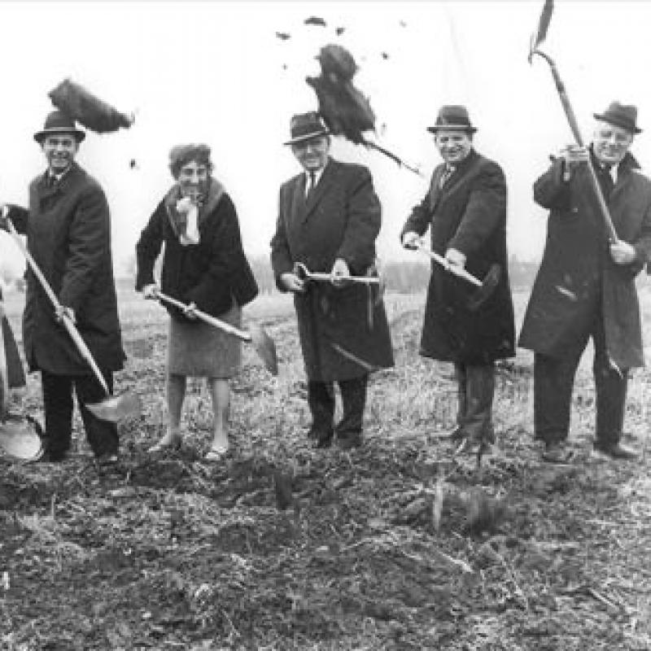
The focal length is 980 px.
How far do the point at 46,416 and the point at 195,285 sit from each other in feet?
3.27

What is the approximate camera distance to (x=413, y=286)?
10141 millimetres

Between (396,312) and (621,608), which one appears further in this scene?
(396,312)

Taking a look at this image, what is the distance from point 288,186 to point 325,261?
0.48 m

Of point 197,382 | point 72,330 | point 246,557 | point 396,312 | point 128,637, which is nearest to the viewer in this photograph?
point 128,637

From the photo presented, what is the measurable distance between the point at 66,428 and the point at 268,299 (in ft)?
20.8

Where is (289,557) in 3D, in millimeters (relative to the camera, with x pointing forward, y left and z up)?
(3529, 131, -840)

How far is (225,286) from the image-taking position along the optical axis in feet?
15.8

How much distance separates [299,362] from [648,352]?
2651 millimetres

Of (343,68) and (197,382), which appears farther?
(197,382)

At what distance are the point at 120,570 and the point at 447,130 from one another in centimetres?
260

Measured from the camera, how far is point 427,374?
7.14 meters

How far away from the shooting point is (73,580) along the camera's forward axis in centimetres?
338

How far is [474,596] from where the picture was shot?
3.31 meters

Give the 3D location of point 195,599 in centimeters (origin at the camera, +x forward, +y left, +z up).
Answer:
(315, 42, -88)

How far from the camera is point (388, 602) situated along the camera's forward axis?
3.18m

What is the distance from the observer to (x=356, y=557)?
3.52 m

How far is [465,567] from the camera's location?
351 cm

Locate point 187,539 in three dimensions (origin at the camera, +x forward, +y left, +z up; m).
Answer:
(3.72, 0.53, -0.81)

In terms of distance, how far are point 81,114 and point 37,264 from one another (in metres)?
0.75

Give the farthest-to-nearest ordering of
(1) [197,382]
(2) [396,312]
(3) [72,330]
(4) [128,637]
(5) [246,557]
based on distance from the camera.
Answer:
(2) [396,312] → (1) [197,382] → (3) [72,330] → (5) [246,557] → (4) [128,637]

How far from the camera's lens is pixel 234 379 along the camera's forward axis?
7.12 metres
